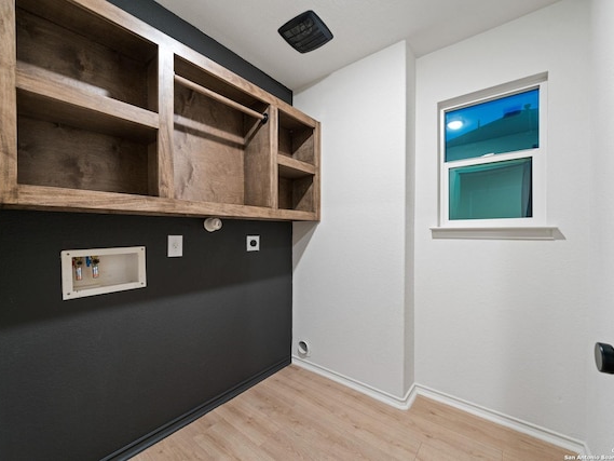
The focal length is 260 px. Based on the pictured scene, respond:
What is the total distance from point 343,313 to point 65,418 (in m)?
1.59

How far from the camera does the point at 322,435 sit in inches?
58.2

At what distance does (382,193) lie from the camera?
1772 millimetres

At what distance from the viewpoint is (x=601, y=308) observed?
1.12 metres

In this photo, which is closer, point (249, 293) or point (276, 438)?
point (276, 438)

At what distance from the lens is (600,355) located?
53cm

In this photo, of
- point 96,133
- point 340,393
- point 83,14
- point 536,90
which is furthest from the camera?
point 340,393

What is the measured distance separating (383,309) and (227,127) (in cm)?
163

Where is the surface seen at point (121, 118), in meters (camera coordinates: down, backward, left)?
(-0.47, -1.09, 0.77)

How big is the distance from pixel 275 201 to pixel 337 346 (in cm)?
122

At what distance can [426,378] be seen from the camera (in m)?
1.80

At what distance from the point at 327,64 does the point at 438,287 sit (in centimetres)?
180

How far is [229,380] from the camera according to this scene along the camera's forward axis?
1.81 m

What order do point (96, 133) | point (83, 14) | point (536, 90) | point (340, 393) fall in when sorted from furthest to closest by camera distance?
point (340, 393) > point (536, 90) > point (96, 133) > point (83, 14)

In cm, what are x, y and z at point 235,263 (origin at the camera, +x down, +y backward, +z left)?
(24, -186, 51)

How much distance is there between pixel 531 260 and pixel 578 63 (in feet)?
3.48

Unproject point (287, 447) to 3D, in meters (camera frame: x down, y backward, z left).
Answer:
(1.17, -1.40, 0.10)

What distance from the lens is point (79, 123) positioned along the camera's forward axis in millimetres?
1166

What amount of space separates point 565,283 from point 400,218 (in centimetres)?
91

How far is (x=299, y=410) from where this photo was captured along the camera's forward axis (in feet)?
5.51

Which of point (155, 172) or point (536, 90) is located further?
point (536, 90)

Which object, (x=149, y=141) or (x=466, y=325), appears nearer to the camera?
(x=149, y=141)

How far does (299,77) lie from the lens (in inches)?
82.4
